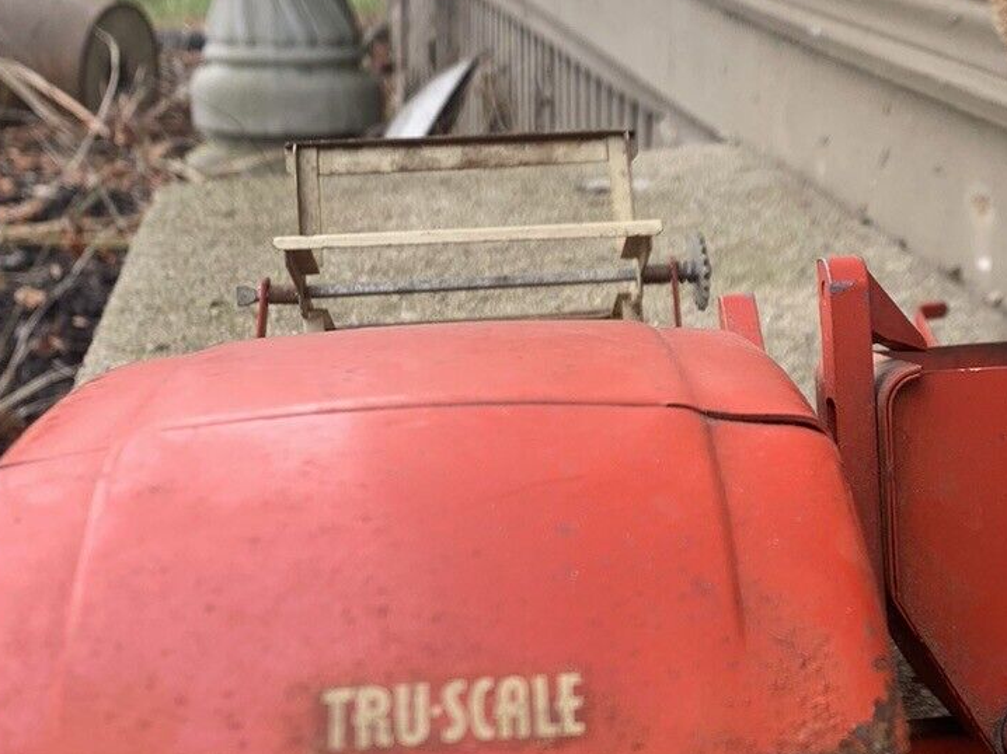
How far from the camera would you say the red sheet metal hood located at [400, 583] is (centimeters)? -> roughly 44.2 cm
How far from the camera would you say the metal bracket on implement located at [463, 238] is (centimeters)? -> roughly 53.2 cm
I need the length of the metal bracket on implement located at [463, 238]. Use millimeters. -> roughly 87 mm
